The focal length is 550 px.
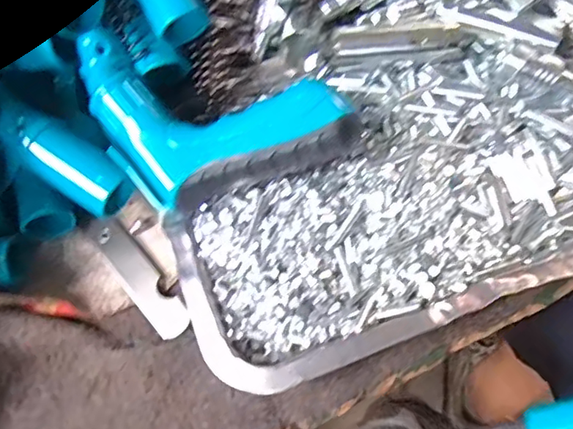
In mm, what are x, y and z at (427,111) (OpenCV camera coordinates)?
(78, -57, 303)

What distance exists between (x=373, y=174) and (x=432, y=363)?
0.105 m

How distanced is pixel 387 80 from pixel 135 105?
0.462ft

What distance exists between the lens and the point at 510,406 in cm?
67.1

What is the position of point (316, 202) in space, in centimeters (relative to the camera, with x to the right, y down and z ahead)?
(1.6, -0.7, 29.5)

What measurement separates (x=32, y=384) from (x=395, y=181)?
0.738ft

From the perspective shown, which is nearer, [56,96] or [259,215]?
[259,215]

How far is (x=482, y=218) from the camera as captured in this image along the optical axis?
0.287 metres

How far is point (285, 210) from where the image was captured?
0.973 feet

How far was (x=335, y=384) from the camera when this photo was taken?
285mm

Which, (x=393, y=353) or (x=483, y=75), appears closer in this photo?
(x=393, y=353)

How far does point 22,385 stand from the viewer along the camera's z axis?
0.976 feet

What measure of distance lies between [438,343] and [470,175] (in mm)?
91

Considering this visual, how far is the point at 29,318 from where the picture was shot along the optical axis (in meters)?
0.301

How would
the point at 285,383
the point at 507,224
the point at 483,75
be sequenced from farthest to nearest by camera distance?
the point at 483,75 → the point at 507,224 → the point at 285,383

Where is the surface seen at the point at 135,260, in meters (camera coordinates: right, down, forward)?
(-0.088, 0.027, 0.319)

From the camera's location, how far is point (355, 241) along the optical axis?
0.965 ft

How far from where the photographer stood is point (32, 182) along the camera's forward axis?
0.311 metres

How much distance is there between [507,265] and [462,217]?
3.4 cm

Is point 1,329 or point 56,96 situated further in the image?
point 56,96

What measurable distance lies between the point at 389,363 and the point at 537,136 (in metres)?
0.151

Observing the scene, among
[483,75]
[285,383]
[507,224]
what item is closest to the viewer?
[285,383]

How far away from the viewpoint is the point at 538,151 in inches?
11.76
